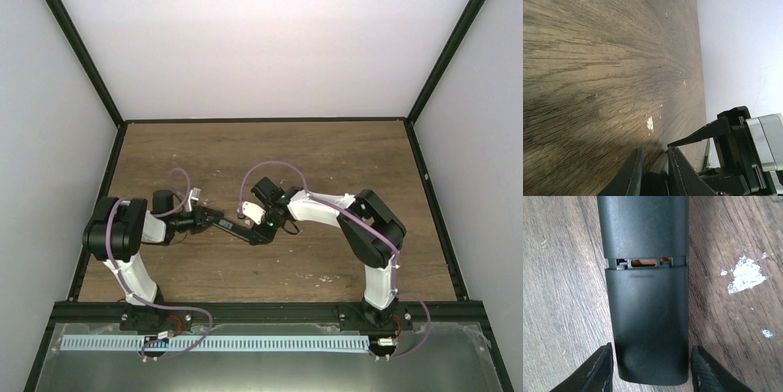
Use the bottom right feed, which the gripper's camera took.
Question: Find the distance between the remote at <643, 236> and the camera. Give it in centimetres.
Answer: approximately 7.4 centimetres

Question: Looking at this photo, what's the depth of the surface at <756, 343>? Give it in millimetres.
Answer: approximately 94 millimetres

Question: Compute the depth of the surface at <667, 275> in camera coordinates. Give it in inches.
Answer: approximately 3.0 inches

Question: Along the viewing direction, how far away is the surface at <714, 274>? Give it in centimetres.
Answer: approximately 9.8 centimetres

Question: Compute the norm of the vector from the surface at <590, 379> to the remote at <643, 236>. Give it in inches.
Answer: approximately 2.2 inches

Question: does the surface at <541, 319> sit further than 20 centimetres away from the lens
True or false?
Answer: false

